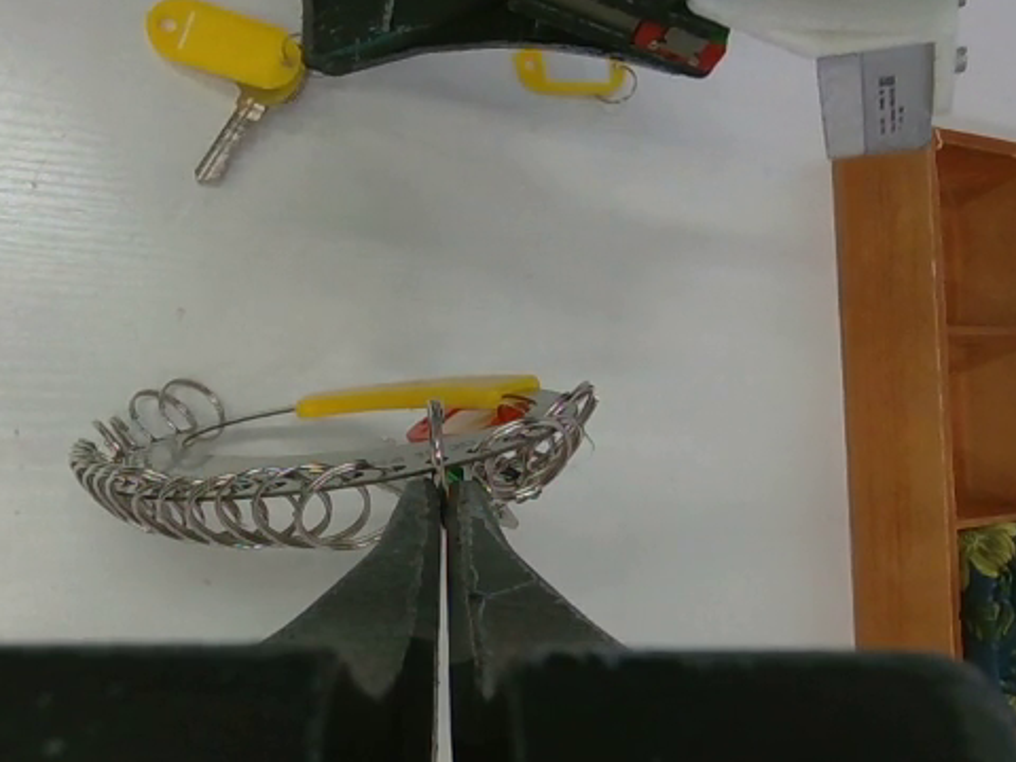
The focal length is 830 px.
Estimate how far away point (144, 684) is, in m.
0.032
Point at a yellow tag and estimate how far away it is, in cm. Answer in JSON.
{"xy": [195, 34], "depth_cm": 25.6}
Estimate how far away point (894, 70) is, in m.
0.185
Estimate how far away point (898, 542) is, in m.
0.361
